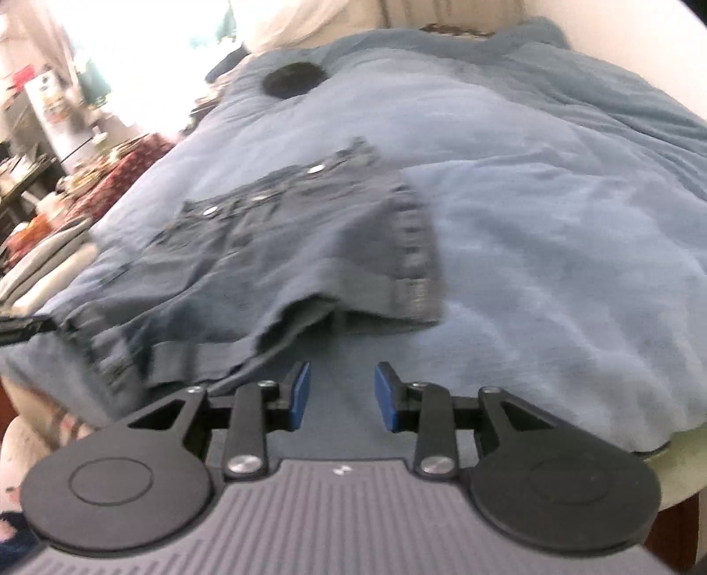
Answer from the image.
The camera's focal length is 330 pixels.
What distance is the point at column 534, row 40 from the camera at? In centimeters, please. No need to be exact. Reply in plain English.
Seen from the camera, the point at column 534, row 40 lies at a depth of 97 centimeters.
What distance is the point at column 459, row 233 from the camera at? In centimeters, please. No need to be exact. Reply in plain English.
Seen from the camera, the point at column 459, row 233 lies at a depth of 27 centimeters.
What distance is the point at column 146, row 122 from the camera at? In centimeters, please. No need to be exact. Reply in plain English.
Seen from the camera, the point at column 146, row 122 lies at a depth of 245 centimeters.
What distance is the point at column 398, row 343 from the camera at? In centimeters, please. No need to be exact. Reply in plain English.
Seen from the camera, the point at column 398, row 343 lies at a depth of 23 centimeters.
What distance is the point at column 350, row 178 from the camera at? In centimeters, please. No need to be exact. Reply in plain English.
Seen from the camera, the point at column 350, row 178 lies at a depth of 41 centimeters.
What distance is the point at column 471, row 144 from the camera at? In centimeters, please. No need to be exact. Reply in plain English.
Seen from the camera, the point at column 471, row 144 lies at a depth of 39 centimeters.
